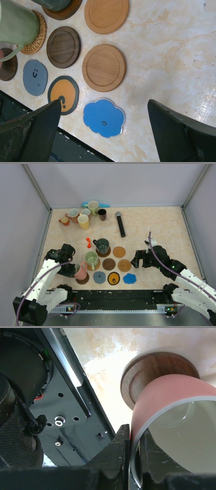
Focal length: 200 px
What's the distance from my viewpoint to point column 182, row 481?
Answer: 3.1 centimeters
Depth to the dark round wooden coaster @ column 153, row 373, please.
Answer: 21.0 centimeters
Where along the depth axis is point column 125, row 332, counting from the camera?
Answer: 19.2 centimeters
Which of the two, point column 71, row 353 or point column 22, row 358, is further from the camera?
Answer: point column 71, row 353
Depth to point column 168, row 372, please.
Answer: 20.5 centimeters
